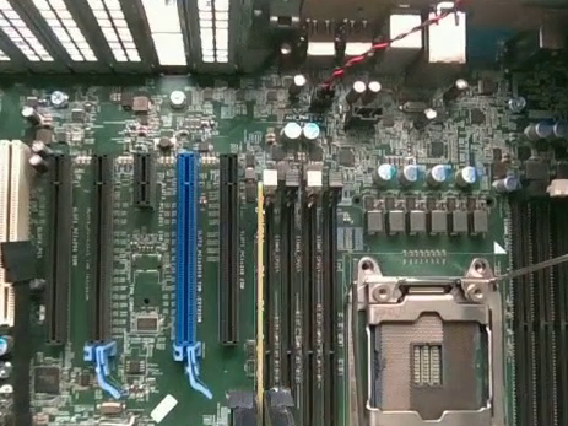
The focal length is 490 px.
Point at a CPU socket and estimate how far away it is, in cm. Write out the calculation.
Pixel: (425, 334)
Edge pixels: (361, 366), (502, 359)
Size in the image = √((502 - 361)² + (366 - 359)²) = 141 px
True size ≈ 6.9 cm
Distance = focal length × true size / size in the image = 490 × 6.9 / 141 = 24.0 cm
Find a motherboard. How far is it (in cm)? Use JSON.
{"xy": [242, 237], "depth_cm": 23.5}
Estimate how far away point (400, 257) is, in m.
0.237
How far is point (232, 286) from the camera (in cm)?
22.6
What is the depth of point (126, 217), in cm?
23.6
